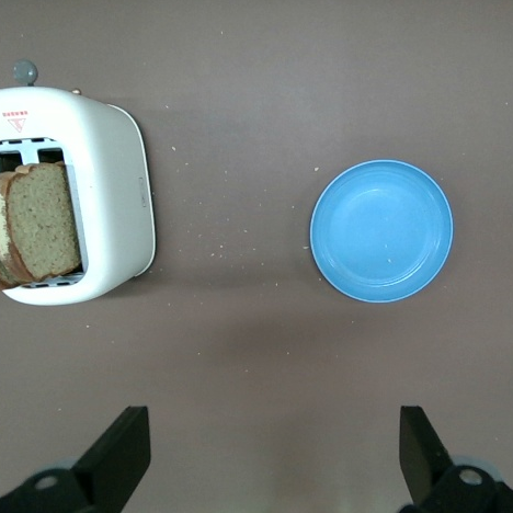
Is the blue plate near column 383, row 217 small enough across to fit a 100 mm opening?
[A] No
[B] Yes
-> A
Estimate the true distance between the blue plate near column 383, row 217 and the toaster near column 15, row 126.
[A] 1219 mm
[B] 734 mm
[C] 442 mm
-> C
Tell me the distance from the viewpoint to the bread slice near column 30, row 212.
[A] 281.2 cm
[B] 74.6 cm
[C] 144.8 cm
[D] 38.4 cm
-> D
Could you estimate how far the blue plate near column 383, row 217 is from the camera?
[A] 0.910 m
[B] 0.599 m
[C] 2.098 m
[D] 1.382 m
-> B
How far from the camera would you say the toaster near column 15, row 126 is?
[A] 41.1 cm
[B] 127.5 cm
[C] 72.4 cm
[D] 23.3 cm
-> A
